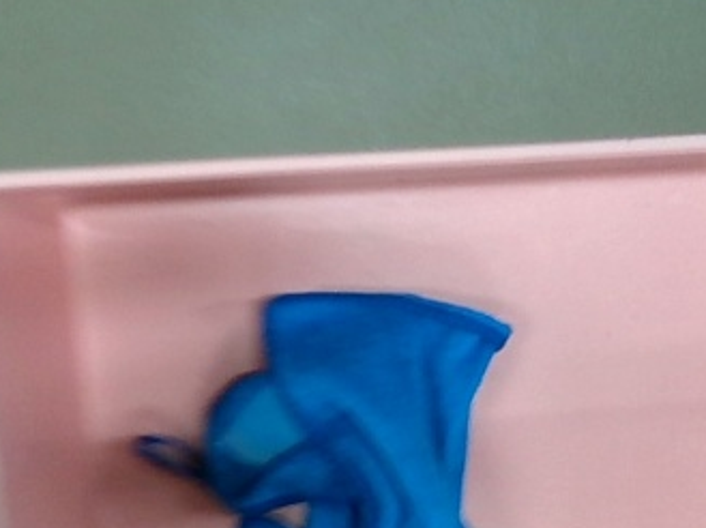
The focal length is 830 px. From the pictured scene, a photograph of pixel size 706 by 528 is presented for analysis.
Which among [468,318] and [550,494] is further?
[550,494]

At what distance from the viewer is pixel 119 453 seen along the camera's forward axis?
342 millimetres

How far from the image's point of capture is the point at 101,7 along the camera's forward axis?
0.318 metres

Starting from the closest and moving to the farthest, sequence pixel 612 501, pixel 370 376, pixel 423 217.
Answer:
pixel 370 376
pixel 423 217
pixel 612 501

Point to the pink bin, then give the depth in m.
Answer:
[655, 239], 0.349 m

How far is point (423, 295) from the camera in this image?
345 mm

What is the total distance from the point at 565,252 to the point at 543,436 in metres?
0.080

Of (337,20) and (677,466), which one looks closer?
(337,20)

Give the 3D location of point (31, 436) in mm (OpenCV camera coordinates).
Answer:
(-109, 59, 273)

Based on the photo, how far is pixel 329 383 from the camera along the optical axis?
12.45 inches

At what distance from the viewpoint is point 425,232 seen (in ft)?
1.119

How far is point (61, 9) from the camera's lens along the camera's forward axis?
1.041 ft

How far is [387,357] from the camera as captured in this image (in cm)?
32.3

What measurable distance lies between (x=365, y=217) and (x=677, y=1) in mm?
147

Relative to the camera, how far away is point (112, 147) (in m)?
0.326

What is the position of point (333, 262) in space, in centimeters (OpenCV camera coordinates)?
(-0.8, 0.0, 34.0)

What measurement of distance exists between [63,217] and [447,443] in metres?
0.176

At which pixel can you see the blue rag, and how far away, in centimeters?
(365, 496), 31.9 centimeters

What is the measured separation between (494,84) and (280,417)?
156 mm
